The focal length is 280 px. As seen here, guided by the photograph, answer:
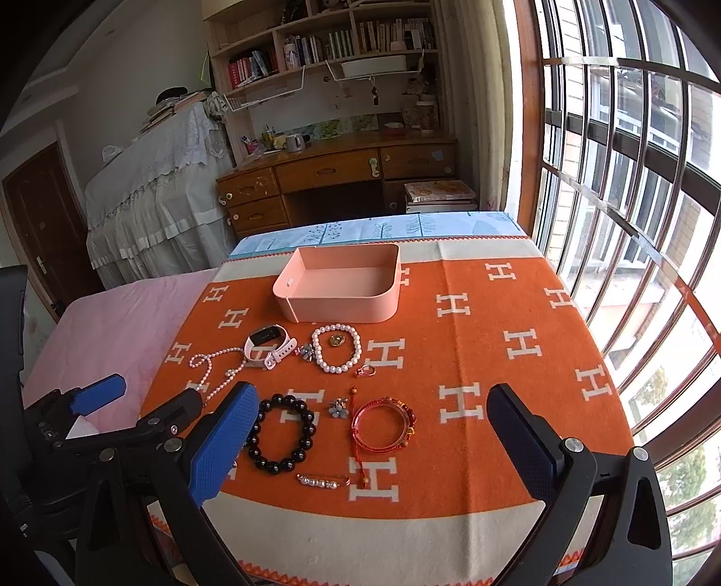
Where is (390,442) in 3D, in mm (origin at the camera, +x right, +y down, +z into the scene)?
(18, 130, 250)

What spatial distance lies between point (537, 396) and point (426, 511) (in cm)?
16.7

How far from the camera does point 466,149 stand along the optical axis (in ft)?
3.288

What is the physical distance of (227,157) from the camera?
1.291 meters

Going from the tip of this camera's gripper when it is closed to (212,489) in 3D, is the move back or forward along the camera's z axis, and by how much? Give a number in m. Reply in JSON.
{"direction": "back", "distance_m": 0.065}

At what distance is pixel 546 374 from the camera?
269 millimetres

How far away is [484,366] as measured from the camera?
0.969 ft

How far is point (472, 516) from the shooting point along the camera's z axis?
18.1 cm

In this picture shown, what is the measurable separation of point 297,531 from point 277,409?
0.143 meters

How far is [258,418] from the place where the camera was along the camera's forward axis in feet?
0.909

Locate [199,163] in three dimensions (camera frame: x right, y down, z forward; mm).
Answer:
(-942, -800, 1133)

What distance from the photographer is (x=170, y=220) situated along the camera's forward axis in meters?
1.198

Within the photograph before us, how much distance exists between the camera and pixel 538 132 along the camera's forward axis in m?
0.692

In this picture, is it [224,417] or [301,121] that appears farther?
[301,121]

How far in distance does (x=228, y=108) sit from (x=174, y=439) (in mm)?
1686

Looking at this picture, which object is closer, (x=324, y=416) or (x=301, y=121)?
(x=324, y=416)

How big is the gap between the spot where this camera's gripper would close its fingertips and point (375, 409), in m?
0.165

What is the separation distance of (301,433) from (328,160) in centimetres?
117.5

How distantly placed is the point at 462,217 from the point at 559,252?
596 millimetres

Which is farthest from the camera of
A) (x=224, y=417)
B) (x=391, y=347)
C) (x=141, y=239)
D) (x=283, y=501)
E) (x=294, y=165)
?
(x=141, y=239)

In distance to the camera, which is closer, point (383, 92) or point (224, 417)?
point (224, 417)

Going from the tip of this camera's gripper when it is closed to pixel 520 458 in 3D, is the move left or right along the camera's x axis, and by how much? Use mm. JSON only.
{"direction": "right", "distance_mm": 51}

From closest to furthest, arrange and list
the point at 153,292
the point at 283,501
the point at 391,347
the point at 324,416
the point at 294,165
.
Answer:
the point at 283,501 < the point at 324,416 < the point at 391,347 < the point at 153,292 < the point at 294,165

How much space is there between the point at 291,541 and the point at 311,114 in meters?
1.880

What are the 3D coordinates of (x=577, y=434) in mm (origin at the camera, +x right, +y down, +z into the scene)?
(214, 130, 208)

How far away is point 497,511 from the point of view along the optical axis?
179 mm

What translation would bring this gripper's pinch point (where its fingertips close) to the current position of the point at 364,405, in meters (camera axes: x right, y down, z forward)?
(-0.009, 0.063, 0.148)
